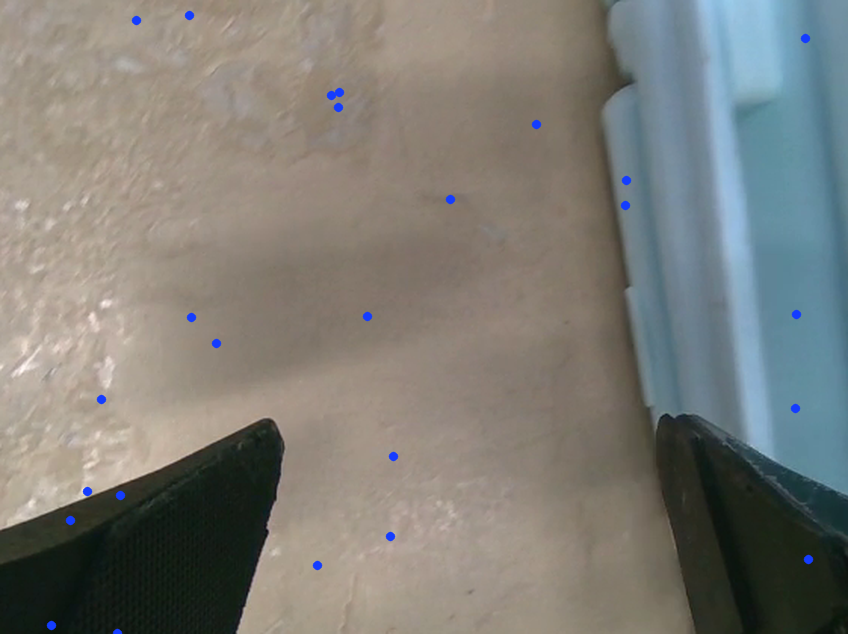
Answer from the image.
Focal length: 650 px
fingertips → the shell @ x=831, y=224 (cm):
9
